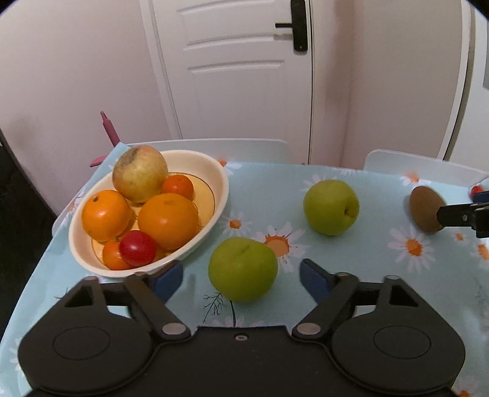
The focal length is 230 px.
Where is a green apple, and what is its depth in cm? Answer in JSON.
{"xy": [243, 267], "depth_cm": 15.3}
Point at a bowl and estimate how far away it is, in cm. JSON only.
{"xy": [199, 165], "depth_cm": 28.8}
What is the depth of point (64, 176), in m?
0.61
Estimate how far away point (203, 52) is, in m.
0.91
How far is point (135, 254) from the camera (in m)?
0.17
